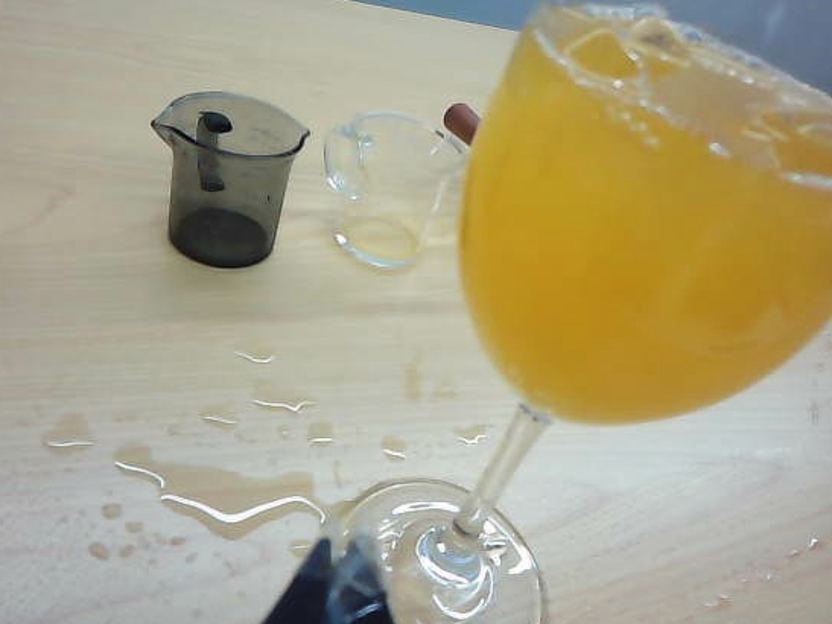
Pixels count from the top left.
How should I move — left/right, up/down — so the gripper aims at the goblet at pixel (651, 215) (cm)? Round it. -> right by 5 centimeters / up by 4 centimeters
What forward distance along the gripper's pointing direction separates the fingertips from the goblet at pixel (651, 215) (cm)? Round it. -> 3 centimeters
